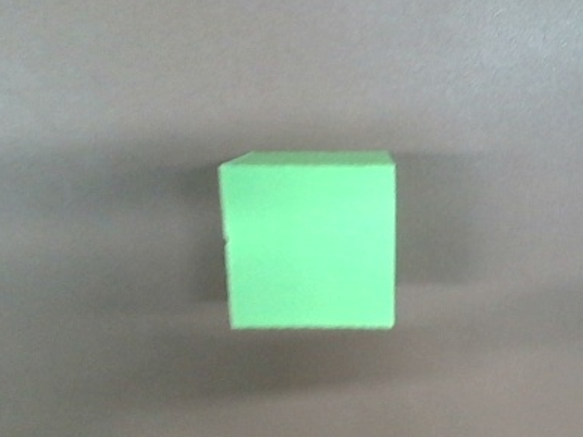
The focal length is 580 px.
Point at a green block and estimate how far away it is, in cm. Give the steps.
Pixel: (307, 216)
Edge pixels: (226, 240), (393, 240)
Apparent size = 393 − 226 = 167 px
Real size ≈ 6.0 cm
Depth = focal length × real size ÷ apparent size = 580 × 6.0 ÷ 167 = 20.8 cm
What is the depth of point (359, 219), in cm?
20.5
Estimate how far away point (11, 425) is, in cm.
29.3
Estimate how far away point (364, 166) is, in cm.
20.1
